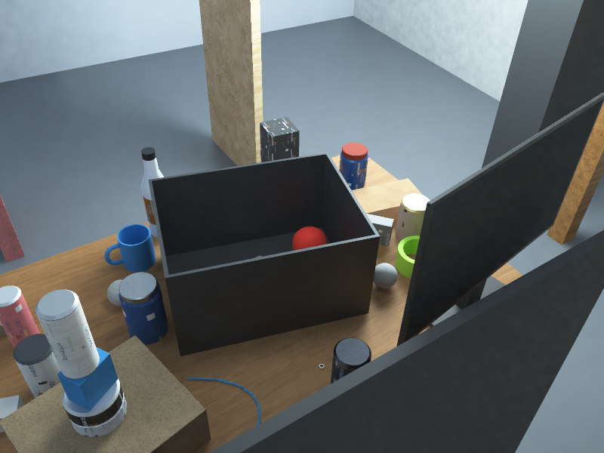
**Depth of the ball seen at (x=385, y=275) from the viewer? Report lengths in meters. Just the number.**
1.21

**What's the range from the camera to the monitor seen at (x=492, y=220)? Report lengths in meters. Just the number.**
0.99

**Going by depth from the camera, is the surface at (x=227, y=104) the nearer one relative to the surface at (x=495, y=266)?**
No.

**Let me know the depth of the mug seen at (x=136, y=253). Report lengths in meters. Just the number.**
1.23

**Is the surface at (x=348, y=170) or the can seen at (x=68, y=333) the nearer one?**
can seen at (x=68, y=333)

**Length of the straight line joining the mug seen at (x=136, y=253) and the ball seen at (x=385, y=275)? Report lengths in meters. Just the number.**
0.55

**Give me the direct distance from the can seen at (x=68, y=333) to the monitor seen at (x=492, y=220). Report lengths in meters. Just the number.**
0.71

